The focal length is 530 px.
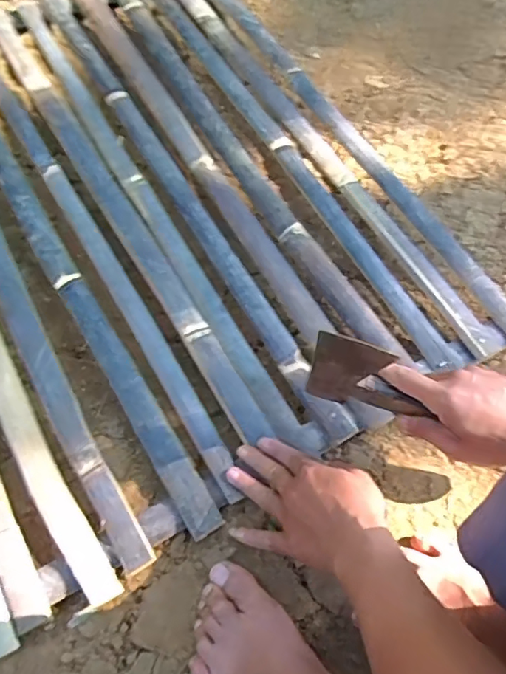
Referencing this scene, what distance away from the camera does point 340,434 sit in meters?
0.579

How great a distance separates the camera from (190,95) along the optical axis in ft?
2.661

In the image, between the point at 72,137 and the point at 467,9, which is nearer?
the point at 72,137

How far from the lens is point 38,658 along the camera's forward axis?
49.8cm

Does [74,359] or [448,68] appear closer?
[74,359]

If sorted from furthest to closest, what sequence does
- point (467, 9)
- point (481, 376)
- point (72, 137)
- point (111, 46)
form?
point (467, 9) → point (111, 46) → point (72, 137) → point (481, 376)

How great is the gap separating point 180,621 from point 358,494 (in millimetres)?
219

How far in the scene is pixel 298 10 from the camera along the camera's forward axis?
0.980 metres

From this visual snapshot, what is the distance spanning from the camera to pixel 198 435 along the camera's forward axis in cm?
56.5

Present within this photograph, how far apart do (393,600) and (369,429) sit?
270 millimetres

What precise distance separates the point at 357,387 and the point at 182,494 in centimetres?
20.6

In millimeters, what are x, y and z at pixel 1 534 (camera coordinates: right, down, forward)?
(-244, 192, 517)

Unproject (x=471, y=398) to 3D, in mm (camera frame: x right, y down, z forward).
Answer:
(187, 53, 456)

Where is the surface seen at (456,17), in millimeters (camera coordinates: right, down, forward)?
(368, -579, 966)

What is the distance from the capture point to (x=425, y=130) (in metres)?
0.826

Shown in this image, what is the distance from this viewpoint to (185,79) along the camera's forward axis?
0.824m

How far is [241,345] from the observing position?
0.616 meters

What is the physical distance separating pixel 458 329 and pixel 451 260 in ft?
0.337

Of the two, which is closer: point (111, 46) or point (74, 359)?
point (74, 359)

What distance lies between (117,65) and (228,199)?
0.358 meters

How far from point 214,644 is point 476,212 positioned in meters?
0.633

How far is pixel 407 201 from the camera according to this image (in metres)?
0.715

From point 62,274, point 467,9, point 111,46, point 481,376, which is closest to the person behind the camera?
point 481,376
